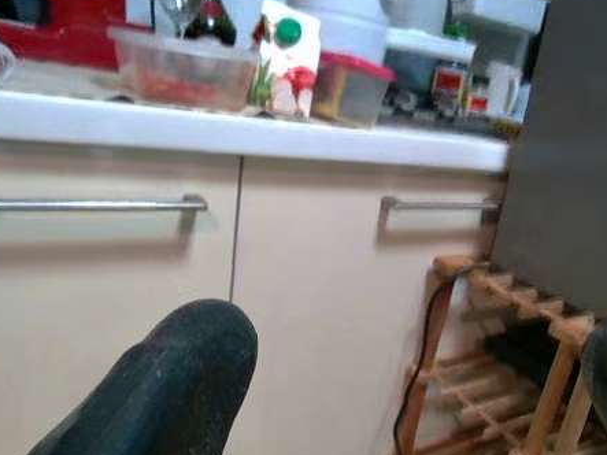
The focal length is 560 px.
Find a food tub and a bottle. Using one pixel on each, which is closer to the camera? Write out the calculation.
Food tub: at (188, 73), depth ≈ 54.5 cm
Bottle: at (213, 22), depth ≈ 91.3 cm
Depths: 54.5 < 91.3
Answer: food tub
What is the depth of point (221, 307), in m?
0.097
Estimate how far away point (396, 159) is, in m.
0.704
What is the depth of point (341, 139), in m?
0.649
